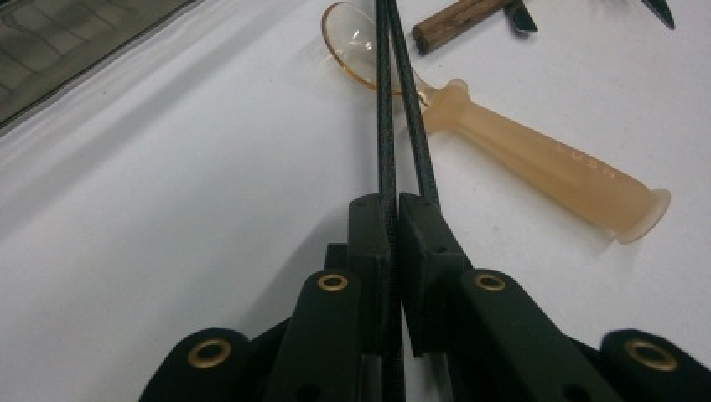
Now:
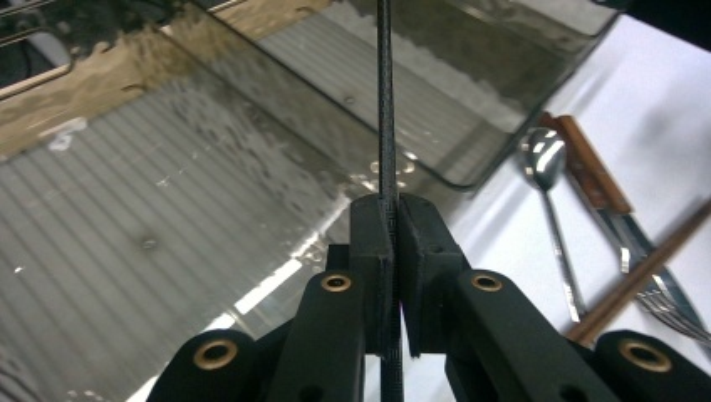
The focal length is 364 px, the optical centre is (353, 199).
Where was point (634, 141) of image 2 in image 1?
out of view
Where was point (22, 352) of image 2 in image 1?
out of view
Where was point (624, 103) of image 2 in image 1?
out of view
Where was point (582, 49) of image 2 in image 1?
out of view
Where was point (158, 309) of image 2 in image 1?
out of view
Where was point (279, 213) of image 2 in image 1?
out of view
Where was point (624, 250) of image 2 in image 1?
out of view
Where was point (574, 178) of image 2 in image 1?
out of view
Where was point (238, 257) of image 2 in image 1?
out of view
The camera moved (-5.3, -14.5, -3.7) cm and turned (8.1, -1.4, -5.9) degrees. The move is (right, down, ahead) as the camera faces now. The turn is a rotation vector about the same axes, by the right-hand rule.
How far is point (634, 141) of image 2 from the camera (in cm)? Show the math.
Same point in image 1: out of view, so can't triangulate
Depth ≈ 32.6 cm
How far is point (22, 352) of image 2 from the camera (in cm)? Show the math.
Same point in image 1: out of view, so can't triangulate
Depth ≈ 17.7 cm
